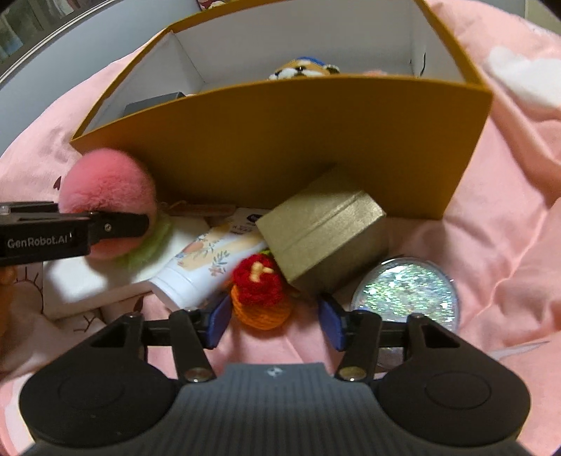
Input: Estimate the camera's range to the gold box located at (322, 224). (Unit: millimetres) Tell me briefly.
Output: It's about 131mm away.
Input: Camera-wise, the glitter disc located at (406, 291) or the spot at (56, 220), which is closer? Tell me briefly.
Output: The spot at (56, 220) is closer to the camera.
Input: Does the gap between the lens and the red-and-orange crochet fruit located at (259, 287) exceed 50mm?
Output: Yes
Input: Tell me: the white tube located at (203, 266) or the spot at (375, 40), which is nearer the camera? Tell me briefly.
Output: The white tube located at (203, 266) is in front.
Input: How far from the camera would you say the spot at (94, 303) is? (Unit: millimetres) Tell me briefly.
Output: The depth is 162mm.
